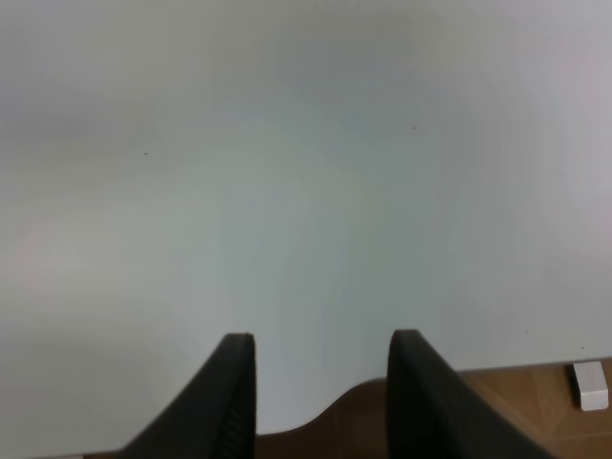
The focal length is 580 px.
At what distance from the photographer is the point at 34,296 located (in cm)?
32.3

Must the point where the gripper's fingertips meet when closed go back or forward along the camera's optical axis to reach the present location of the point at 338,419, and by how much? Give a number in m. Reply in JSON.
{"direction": "forward", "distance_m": 0.210}

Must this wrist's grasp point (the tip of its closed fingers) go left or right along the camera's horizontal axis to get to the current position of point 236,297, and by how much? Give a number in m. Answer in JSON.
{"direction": "left", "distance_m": 0.047}

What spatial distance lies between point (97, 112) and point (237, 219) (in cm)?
11.5

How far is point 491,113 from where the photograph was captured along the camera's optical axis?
42.7cm

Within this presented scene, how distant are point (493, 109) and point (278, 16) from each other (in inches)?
6.77

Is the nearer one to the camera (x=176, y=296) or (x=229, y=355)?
(x=229, y=355)

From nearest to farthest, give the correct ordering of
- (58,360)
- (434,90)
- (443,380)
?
(443,380), (58,360), (434,90)

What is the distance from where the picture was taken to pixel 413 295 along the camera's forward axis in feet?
1.181

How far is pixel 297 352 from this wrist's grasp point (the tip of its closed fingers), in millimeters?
213

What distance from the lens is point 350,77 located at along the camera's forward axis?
1.372ft

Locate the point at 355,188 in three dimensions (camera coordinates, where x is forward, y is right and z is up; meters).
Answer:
(0.384, 0.029, 0.029)

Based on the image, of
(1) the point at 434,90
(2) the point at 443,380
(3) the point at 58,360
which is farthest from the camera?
(1) the point at 434,90

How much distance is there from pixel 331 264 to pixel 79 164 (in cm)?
16.6

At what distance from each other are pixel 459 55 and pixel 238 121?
0.180 metres

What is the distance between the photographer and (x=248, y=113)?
393 millimetres

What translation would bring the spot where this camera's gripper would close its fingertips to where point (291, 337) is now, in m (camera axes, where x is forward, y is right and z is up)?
(0.213, -0.015, -0.030)

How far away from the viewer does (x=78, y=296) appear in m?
0.326

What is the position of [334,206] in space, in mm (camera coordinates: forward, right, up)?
(376, 15, 18)

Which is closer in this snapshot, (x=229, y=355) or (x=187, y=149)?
(x=229, y=355)

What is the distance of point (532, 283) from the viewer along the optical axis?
0.377 meters

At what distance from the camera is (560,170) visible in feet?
1.369

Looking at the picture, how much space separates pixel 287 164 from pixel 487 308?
0.157 metres

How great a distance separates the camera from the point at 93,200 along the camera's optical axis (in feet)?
1.148

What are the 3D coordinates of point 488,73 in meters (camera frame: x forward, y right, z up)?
(0.442, 0.134, 0.121)

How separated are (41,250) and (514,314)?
0.286 metres

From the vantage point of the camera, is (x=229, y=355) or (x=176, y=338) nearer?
(x=229, y=355)
